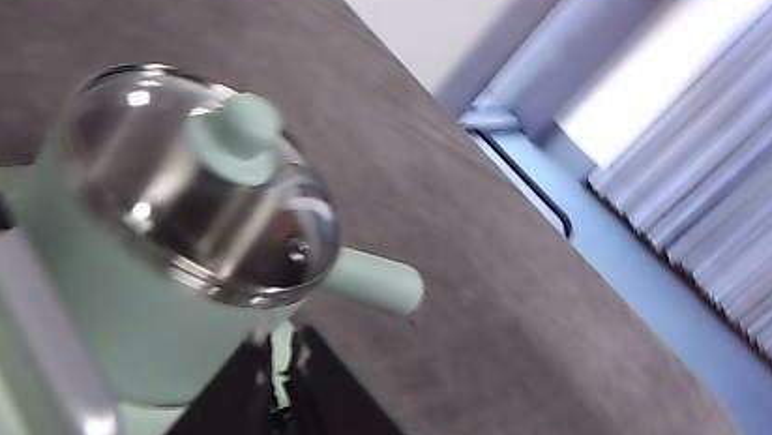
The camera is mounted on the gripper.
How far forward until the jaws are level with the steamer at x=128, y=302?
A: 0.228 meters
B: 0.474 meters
A
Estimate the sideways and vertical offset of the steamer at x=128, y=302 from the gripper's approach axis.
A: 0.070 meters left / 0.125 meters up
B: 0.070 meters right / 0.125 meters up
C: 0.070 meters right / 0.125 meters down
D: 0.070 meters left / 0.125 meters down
D
